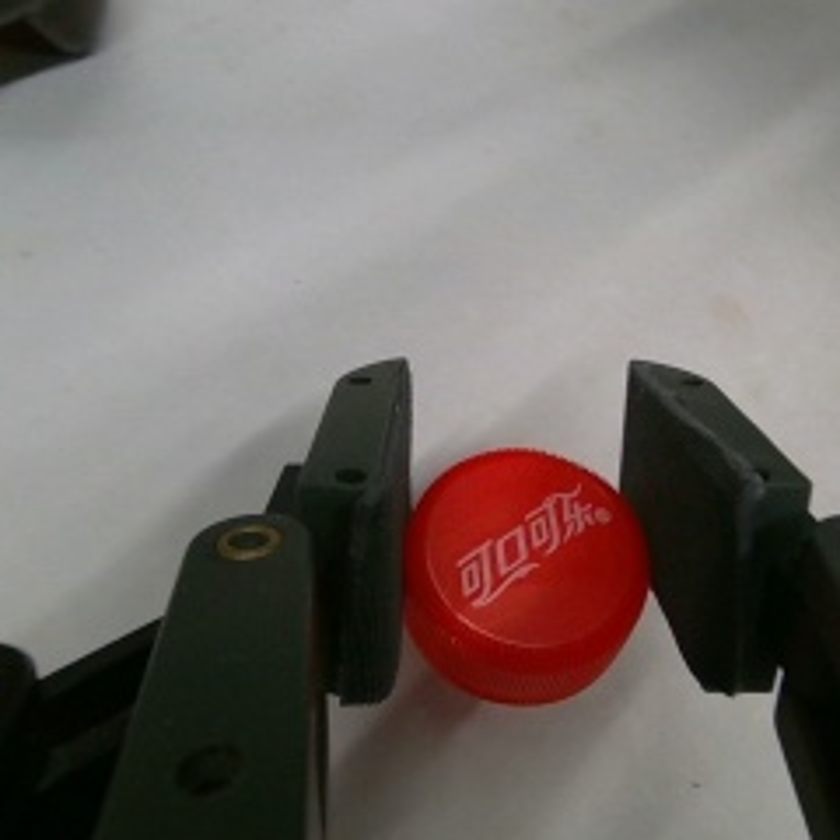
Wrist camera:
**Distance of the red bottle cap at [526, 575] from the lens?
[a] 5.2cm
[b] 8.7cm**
[b]

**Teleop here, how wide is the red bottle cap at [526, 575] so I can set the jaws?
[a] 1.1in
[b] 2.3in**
[a]

